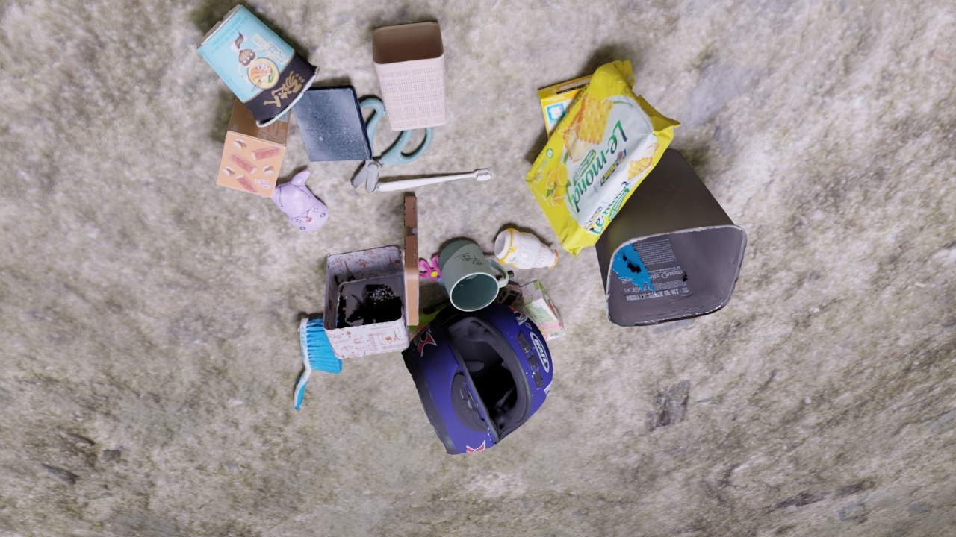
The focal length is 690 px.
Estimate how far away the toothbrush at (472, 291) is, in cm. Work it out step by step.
Edge pixels: (422, 277), (512, 272)
Actual span across the line of sight: about 16.7 cm
Span in the image = sqrt((512 - 422)^2 + (277 - 272)^2) = 90 px
Distance from the camera = focal length * actual span / span in the image = 690 * 16.7 / 90 = 128.0 cm
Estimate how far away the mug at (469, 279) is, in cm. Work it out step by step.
Edge pixels: (439, 252), (494, 301)
Actual span across the line of sight: about 12.5 cm
Span in the image = sqrt((494 - 439)^2 + (301 - 252)^2) = 74 px
Distance from the camera = focal length * actual span / span in the image = 690 * 12.5 / 74 = 116.6 cm
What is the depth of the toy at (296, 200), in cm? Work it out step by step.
Edge pixels: (288, 181), (316, 229)
Actual span across the line of sight: about 8.8 cm
Span in the image = sqrt((316 - 288)^2 + (229 - 181)^2) = 56 px
Distance from the camera = focal length * actual span / span in the image = 690 * 8.8 / 56 = 108.4 cm
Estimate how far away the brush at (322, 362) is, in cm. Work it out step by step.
Edge pixels: (306, 317), (298, 409)
Actual span across the line of sight: about 18.3 cm
Span in the image = sqrt((306 - 298)^2 + (409 - 317)^2) = 92 px
Distance from the camera = focal length * actual span / span in the image = 690 * 18.3 / 92 = 137.2 cm
